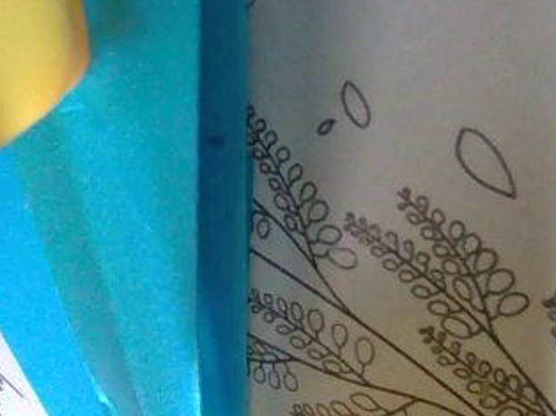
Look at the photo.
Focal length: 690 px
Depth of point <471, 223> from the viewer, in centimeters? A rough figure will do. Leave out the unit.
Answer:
6
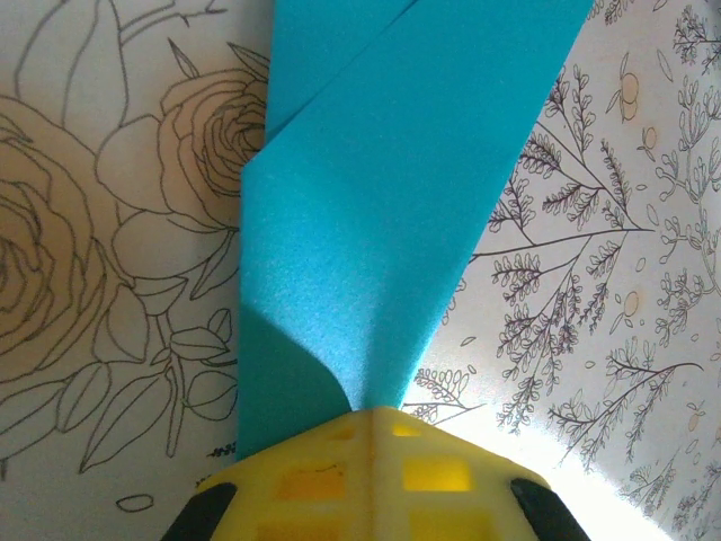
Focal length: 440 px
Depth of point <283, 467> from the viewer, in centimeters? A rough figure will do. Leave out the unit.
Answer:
7
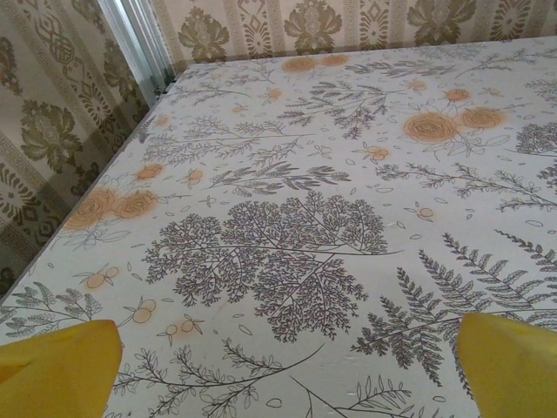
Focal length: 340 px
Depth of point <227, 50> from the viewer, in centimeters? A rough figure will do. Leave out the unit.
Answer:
45
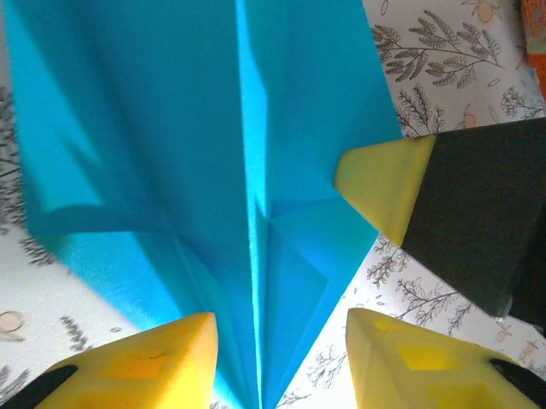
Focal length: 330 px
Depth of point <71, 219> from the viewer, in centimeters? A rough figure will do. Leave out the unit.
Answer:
11
